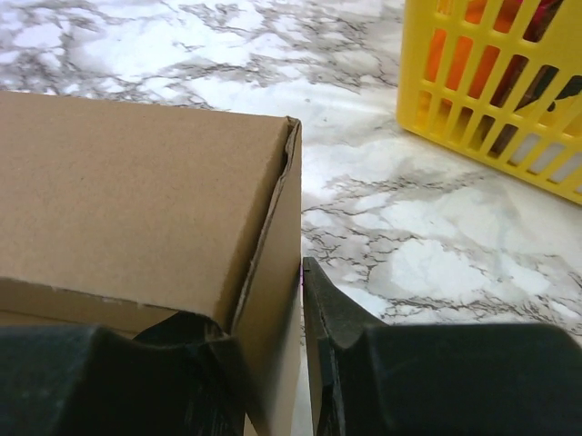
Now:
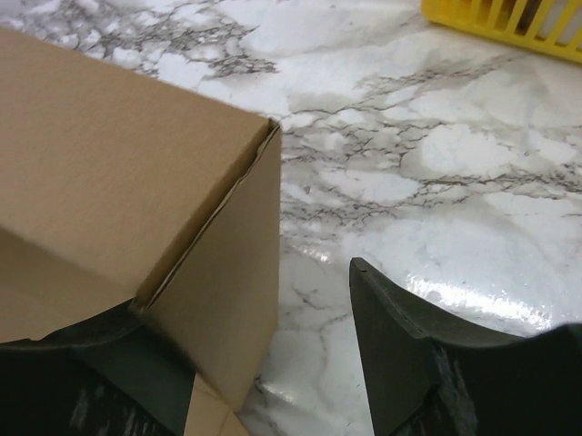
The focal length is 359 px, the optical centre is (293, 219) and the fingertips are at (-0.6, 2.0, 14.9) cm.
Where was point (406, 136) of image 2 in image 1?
[375, 247]
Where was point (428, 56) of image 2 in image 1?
[402, 164]
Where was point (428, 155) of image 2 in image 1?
[399, 271]
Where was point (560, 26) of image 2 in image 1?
[532, 157]
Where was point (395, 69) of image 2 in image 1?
[367, 173]
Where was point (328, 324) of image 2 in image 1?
out of view
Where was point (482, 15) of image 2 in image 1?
[457, 133]
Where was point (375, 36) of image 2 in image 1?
[348, 136]
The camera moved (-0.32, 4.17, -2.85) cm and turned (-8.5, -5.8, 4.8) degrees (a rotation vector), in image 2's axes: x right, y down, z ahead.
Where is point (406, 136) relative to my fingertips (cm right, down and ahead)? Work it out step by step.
In image 1: (375, 247)
Lens distortion: small
Corrected for the turn = (375, 247) rotated by (8.5, 5.8, -4.8) degrees = (414, 185)
Shift in y = 185 - 136 = 49 px
Pixels from centre = 185 - 219 = -34 px
Depth = (focal length * move down - pixels from centre * move ahead) / shift = (359 * 4.17 - (-34) * (-2.85)) / 49 = (1497.03 - 96.9) / 49 = 1400.13 / 49 = 28.6 cm
Right of the camera = (x - centre x) * depth / focal length = (406 - 293) * 28.6 / 359 = 9.0 cm
Down from the camera = (y - centre y) * depth / focal length = (136 - 219) * 28.6 / 359 = -6.6 cm
From the fingertips = (right, down, depth) - fingertips = (9.0, -6.6, 28.6) - (-0.6, 2.0, 14.9) = (9.6, -8.6, 13.7) cm
Would closing now pinch that exact spot? no
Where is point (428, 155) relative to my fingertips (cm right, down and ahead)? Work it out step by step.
In image 1: (399, 271)
Lens distortion: small
Corrected for the turn = (399, 271) rotated by (8.5, 5.8, -4.8) degrees = (441, 207)
Shift in y = 207 - 155 = 52 px
Pixels from centre = 207 - 219 = -12 px
Depth = (focal length * move down - pixels from centre * move ahead) / shift = (359 * 4.17 - (-12) * (-2.85)) / 52 = (1497.03 - 34.2) / 52 = 1462.83 / 52 = 28.1 cm
Right of the camera ≈ 10.7 cm
Down from the camera ≈ -5.1 cm
From the fingertips = (right, down, depth) - fingertips = (10.7, -5.1, 28.1) - (-0.6, 2.0, 14.9) = (11.3, -7.1, 13.2) cm
Would closing now pinch that exact spot? no
